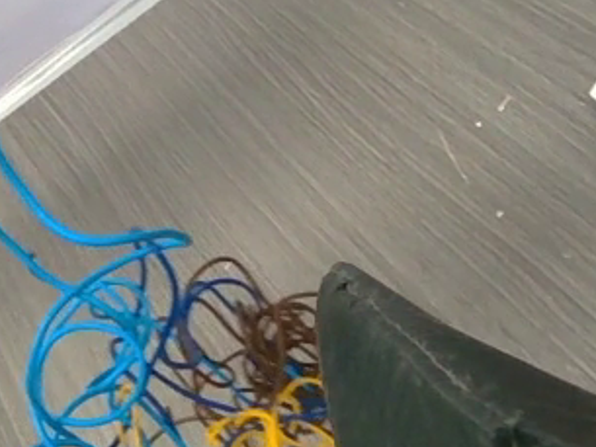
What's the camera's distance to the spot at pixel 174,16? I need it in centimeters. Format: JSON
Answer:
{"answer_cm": 57.9}
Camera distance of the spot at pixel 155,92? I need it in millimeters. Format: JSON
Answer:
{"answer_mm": 546}
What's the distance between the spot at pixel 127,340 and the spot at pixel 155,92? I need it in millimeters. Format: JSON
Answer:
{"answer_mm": 180}
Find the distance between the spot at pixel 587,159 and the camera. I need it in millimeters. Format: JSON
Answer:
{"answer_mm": 435}
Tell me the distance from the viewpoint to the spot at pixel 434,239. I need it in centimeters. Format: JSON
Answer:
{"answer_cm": 43.5}
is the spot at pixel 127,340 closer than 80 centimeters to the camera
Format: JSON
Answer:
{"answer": true}
